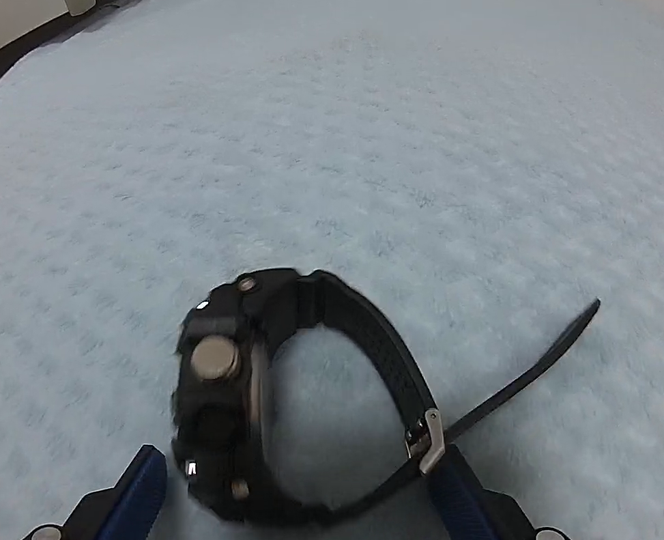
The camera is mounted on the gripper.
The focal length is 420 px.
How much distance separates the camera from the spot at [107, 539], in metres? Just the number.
0.06
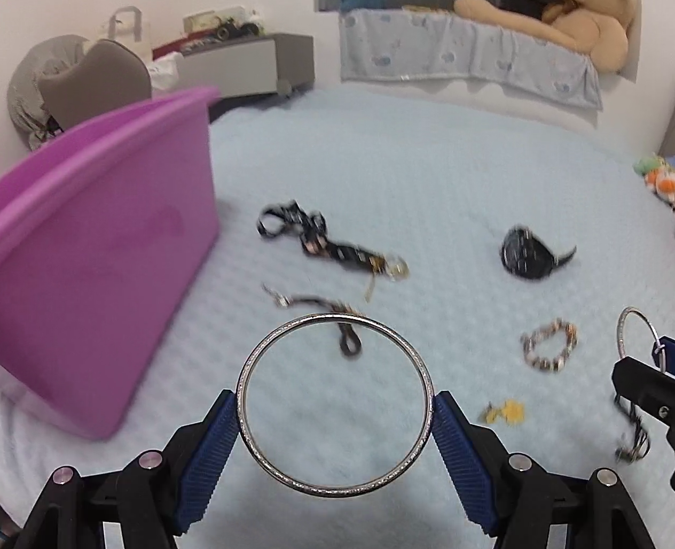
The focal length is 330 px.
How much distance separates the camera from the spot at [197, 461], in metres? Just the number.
0.07
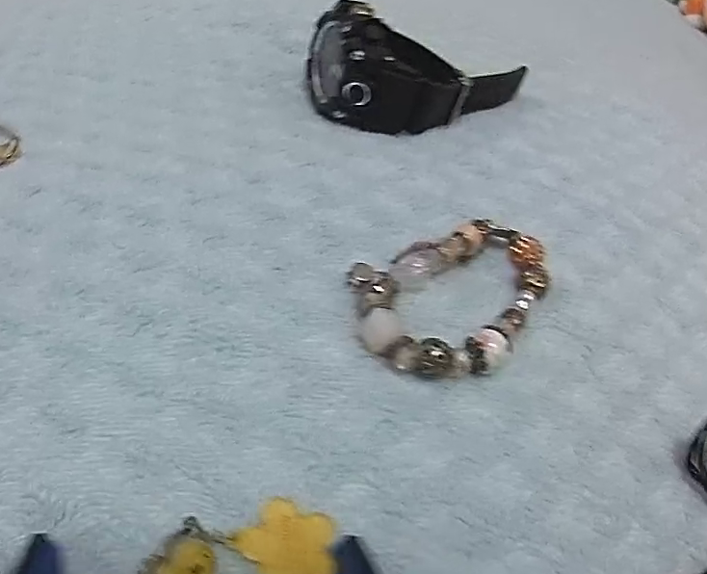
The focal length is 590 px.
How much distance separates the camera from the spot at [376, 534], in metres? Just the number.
0.12
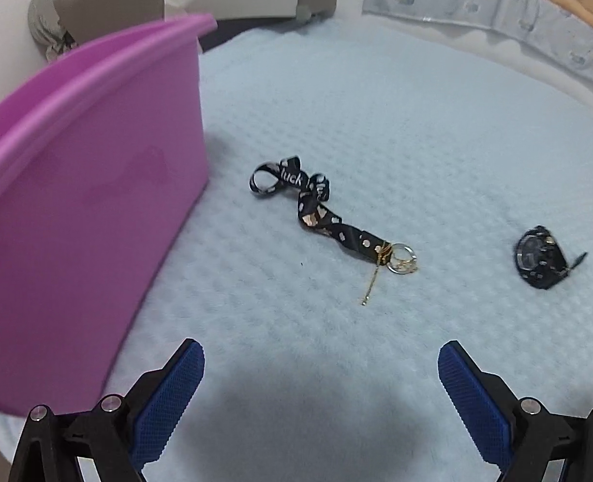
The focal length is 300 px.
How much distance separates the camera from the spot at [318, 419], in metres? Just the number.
0.18
